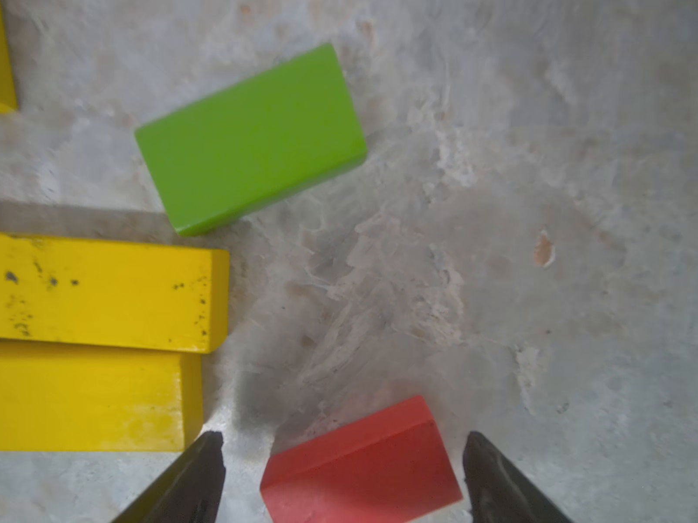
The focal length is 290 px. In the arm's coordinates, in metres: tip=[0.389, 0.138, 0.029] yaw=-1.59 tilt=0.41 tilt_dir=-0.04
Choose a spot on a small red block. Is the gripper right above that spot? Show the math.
Small red block: pixel (362, 466)
Going straight down, the gripper lands at: (341, 440)
Error right in the image ≈ 0.006 m
Error up in the image ≈ -0.005 m
Image right, in the arm's axes = (cos(yaw), sin(yaw)) = (cos(-1.59), sin(-1.59)) = (-0.019, -1.000)
Image up, in the arm's axes = (-sin(yaw), cos(yaw)) = (1.000, -0.019)
Move = error right × image right + error up × image up = 0.006 × (-0.019, -1.000) + (-0.005) × (1.000, -0.019) = (-0.005, -0.006) m
New position = tip + move = (0.389, 0.138) + (-0.005, -0.006) = (0.384, 0.132) m
Length of the move = √((-0.005)² + (-0.006)²) = 0.008 m
Lined up (within 0.02 m)? 0.008 < 0.02, so yes
